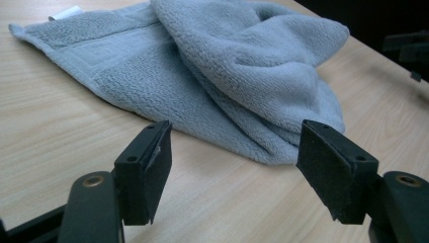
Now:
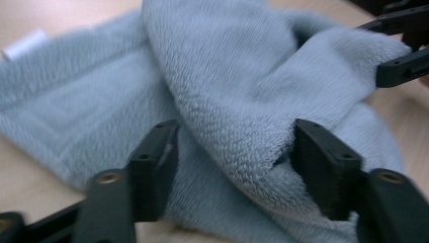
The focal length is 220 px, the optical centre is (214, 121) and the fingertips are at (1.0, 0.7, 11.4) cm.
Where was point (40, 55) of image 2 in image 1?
[77, 21]
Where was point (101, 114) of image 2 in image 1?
[120, 58]
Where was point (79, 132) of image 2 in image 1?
[105, 65]
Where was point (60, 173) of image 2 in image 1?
[92, 86]
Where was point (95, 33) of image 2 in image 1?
[114, 14]
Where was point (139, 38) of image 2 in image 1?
[146, 21]
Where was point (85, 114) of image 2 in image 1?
[109, 57]
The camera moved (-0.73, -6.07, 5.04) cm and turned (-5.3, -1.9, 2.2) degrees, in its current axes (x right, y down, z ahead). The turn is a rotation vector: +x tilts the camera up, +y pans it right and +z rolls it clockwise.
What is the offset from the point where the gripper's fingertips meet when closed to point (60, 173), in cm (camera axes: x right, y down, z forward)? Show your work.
In image 1: (92, 86)
Lens distortion: small
Without the rotation = (92, 86) rotated by (5.3, 1.9, -2.2) degrees = (98, 70)
Shift in y = 70 - 173 = -103 px
Pixels from centre = 70 - 121 = -51 px
Depth = (focal length * move down - pixels from centre * move ahead) / shift = (220 * (-6.07) - (-51) * 5.04) / (-103) = (-1335.4 - (-257.04)) / (-103) = -1078.36 / (-103) = 10.5 cm
Right of the camera = (x - centre x) * depth / focal length = (60 - 214) * 10.5 / 220 = -7.3 cm
Down from the camera = (y - centre y) * depth / focal length = (173 - 121) * 10.5 / 220 = 2.5 cm
Offset = (right, down, depth) - fingertips = (-7.3, 2.5, 10.5) - (1.0, 0.7, 11.4) = (-8.3, 1.8, -0.9) cm
Is that point where the fingertips would close? no
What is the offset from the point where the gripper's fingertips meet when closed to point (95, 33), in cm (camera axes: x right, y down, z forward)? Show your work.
In image 1: (114, 14)
Lens distortion: small
Without the rotation = (114, 14) rotated by (5.3, 1.9, -2.2) degrees = (113, -7)
Shift in y = -7 - 33 = -40 px
Pixels from centre = -7 - 121 = -128 px
Depth = (focal length * move down - pixels from centre * move ahead) / shift = (220 * (-6.07) - (-128) * 5.04) / (-40) = (-1335.4 - (-645.12)) / (-40) = -690.28 / (-40) = 17.3 cm
Right of the camera = (x - centre x) * depth / focal length = (95 - 214) * 17.3 / 220 = -9.4 cm
Down from the camera = (y - centre y) * depth / focal length = (33 - 121) * 17.3 / 220 = -6.9 cm
Offset = (right, down, depth) - fingertips = (-9.4, -6.9, 17.3) - (1.0, 0.7, 11.4) = (-10.4, -7.6, 5.9) cm
Is that point where the fingertips would close? no
